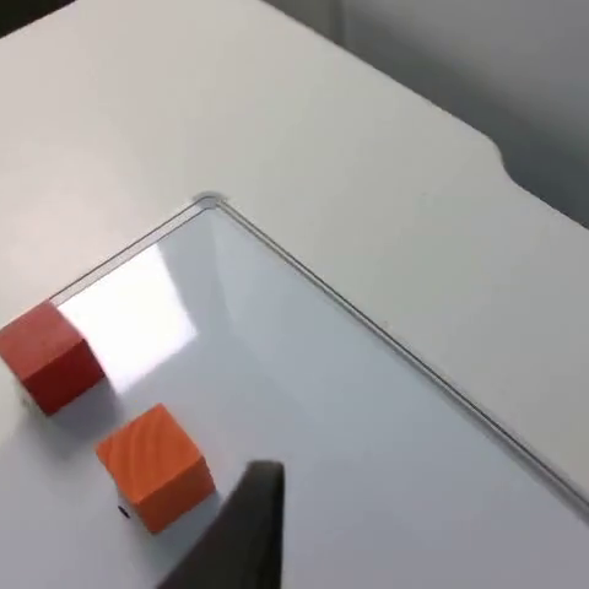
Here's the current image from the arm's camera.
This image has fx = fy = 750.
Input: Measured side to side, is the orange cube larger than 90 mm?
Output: No
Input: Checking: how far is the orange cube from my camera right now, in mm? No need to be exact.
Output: 444 mm
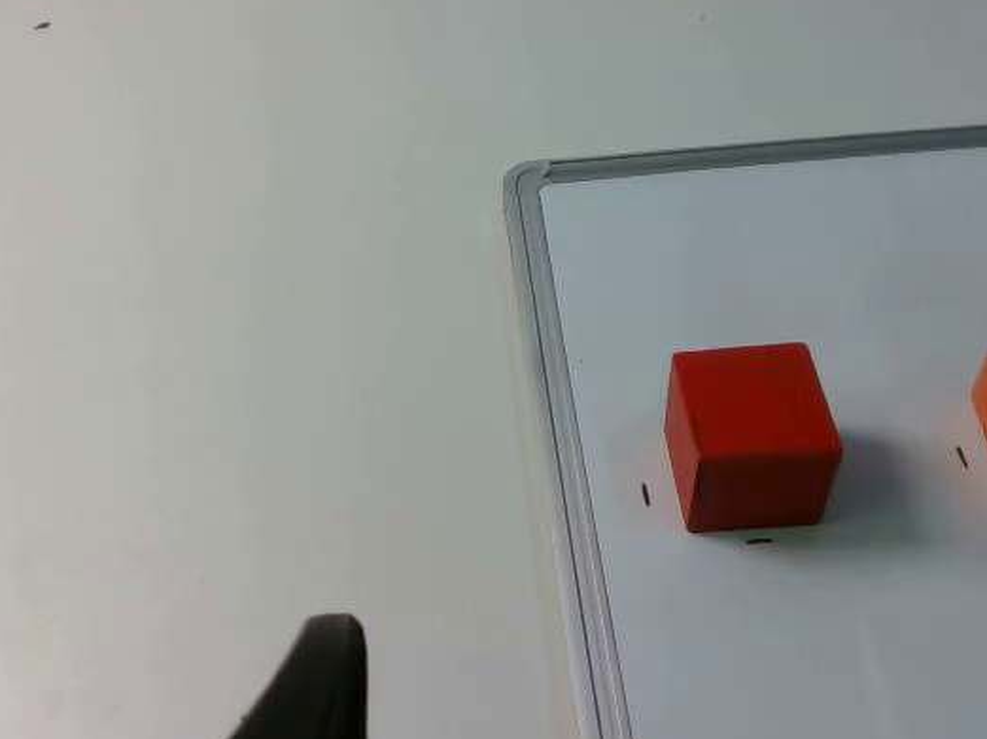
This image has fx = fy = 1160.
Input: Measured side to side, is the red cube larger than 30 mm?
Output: Yes
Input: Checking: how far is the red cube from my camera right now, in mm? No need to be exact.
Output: 410 mm
